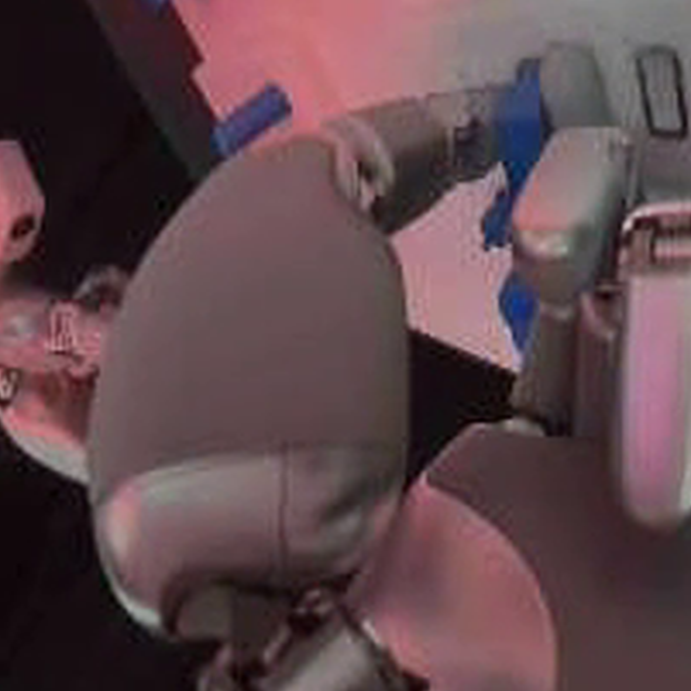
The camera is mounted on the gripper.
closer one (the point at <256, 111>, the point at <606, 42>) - the point at <606, 42>
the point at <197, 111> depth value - 349 millimeters
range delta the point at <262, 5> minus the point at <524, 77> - 84 millimeters
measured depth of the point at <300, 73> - 199 millimeters
